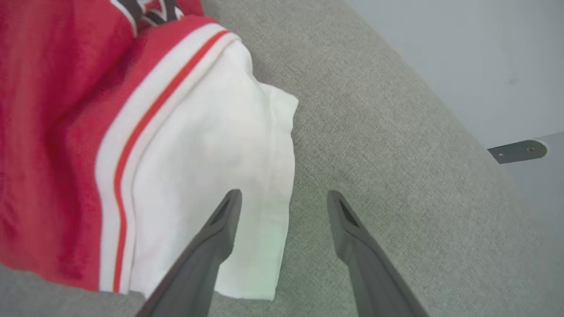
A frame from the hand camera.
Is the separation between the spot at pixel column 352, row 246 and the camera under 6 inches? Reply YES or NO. YES
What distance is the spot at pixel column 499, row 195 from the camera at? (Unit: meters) 0.233 meters
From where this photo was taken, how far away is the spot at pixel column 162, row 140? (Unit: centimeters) 12.7 centimeters
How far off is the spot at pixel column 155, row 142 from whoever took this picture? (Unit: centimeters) 12.6 centimeters
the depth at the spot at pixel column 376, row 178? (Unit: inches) 7.4 inches
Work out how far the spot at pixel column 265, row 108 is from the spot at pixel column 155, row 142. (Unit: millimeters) 74 millimeters
